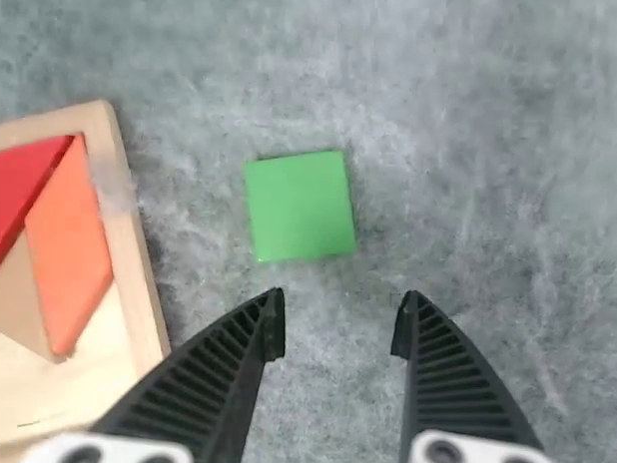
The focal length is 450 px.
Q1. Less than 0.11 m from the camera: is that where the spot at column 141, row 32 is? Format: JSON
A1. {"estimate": false}

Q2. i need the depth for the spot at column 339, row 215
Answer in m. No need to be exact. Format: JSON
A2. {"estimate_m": 0.16}

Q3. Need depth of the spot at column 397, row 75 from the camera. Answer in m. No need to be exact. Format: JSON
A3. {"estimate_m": 0.17}

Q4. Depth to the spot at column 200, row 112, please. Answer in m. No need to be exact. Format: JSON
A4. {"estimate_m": 0.17}

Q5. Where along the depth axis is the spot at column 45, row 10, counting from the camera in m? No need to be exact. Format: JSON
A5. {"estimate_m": 0.17}

